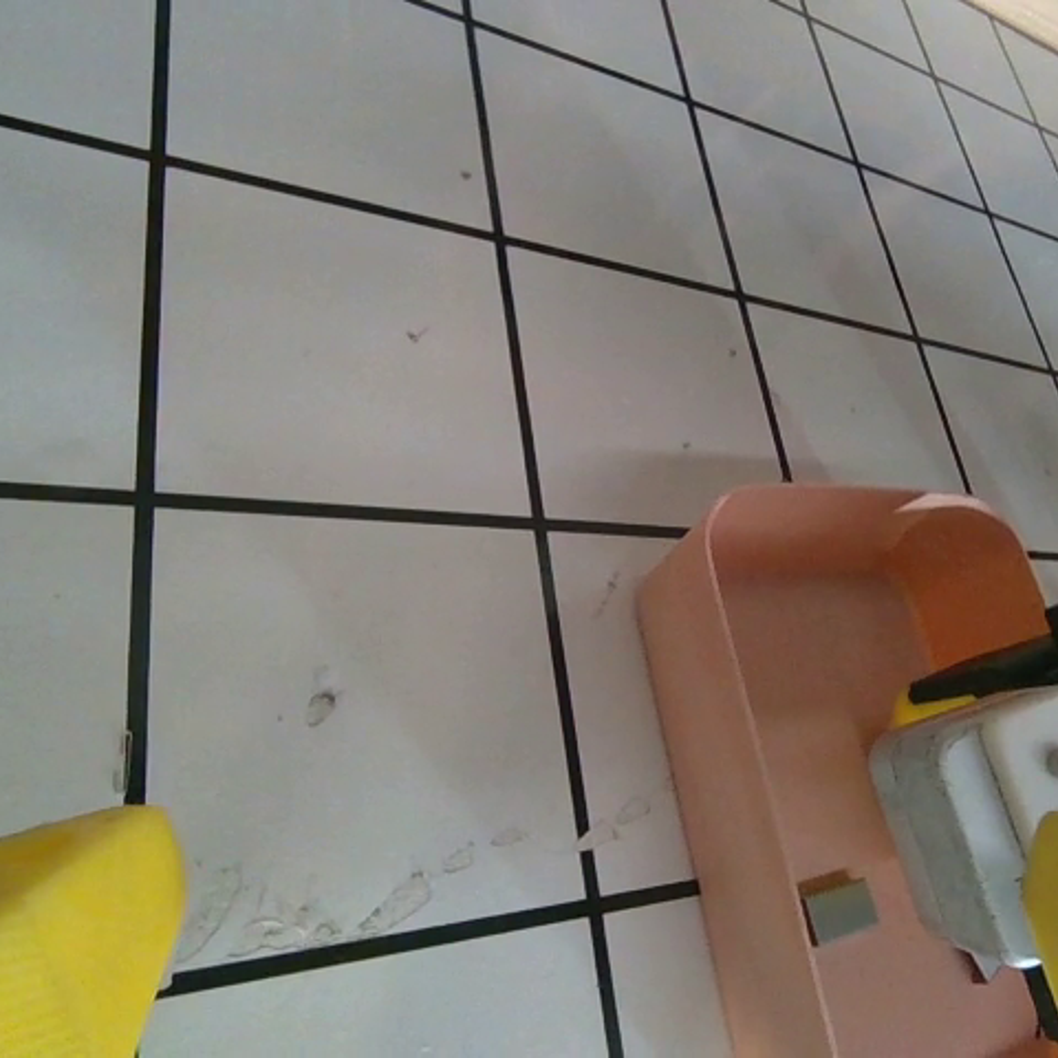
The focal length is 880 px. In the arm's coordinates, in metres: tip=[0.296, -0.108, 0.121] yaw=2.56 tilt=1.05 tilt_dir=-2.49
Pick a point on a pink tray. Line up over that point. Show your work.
Pink tray: pixel (807, 600)
Where the gripper would land: (331, 921)
Gap right in the picture ≈ 0.138 m
Gap up in the picture ≈ 0.099 m
Picture right, in the arm's axes = (cos(yaw), sin(yaw)) = (cos(2.56), sin(2.56)) = (-0.836, 0.549)
Picture up, in the arm's axes = (-sin(yaw), cos(yaw)) = (-0.549, -0.836)
Move = gap right × picture right + gap up × picture up = 0.138 × (-0.836, 0.549) + 0.099 × (-0.549, -0.836) = (-0.170, -0.007) m
Goal = tip + move = (0.296, -0.108) + (-0.170, -0.007) = (0.126, -0.115) m
Distance to move = √((-0.170)² + (-0.007)²) = 0.170 m
Lined up to begin with (within 0.02 m)? 0.170 ≥ 0.02, so no
